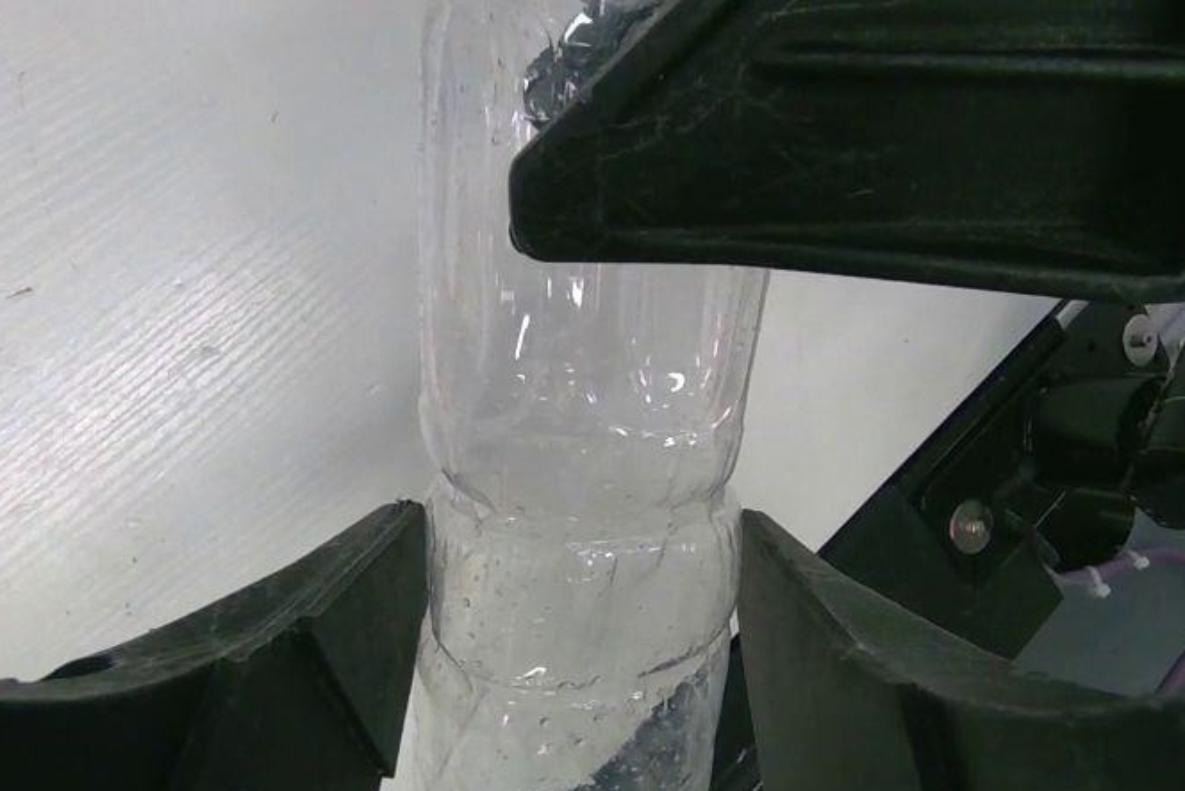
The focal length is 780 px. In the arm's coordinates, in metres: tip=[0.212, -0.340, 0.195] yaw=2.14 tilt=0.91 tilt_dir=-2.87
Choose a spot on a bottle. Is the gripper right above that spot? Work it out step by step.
Bottle: at (586, 358)
Spot straight below the gripper: (541, 506)
Error right in the picture ≈ 0.009 m
Error up in the picture ≈ 0.034 m
Picture right, in the arm's axes = (cos(yaw), sin(yaw)) = (cos(2.14), sin(2.14)) = (-0.539, 0.842)
Picture up, in the arm's axes = (-sin(yaw), cos(yaw)) = (-0.842, -0.539)
Move = error right × picture right + error up × picture up = 0.009 × (-0.539, 0.842) + 0.034 × (-0.842, -0.539) = (-0.033, -0.011) m
New position = tip + move = (0.212, -0.340) + (-0.033, -0.011) = (0.179, -0.351) m
Length of the move = √((-0.033)² + (-0.011)²) = 0.035 m
Lined up (within 0.02 m)? 0.035 ≥ 0.02, so no
